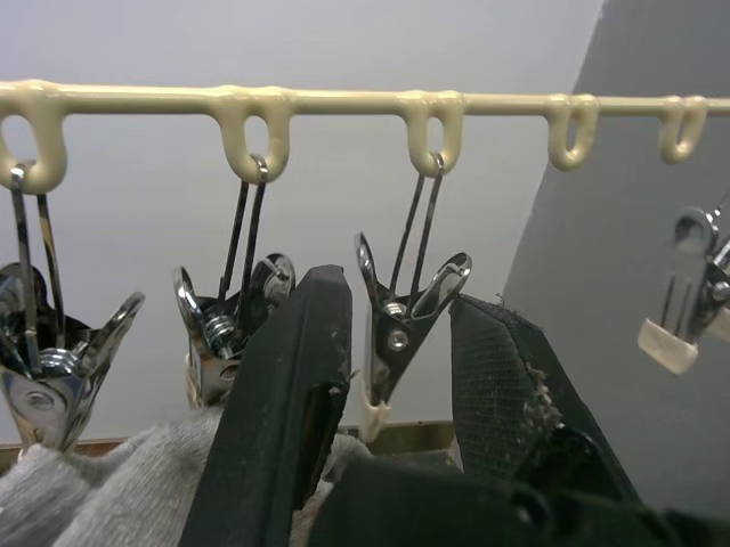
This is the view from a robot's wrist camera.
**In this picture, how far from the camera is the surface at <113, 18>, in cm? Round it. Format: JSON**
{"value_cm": 49}

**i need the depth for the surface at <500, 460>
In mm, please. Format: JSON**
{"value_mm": 70}

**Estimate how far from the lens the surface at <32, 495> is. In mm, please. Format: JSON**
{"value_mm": 96}

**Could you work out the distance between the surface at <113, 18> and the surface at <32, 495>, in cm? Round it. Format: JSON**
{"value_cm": 55}

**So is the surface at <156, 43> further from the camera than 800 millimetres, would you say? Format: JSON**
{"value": false}

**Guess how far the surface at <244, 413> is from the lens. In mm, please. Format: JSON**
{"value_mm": 62}

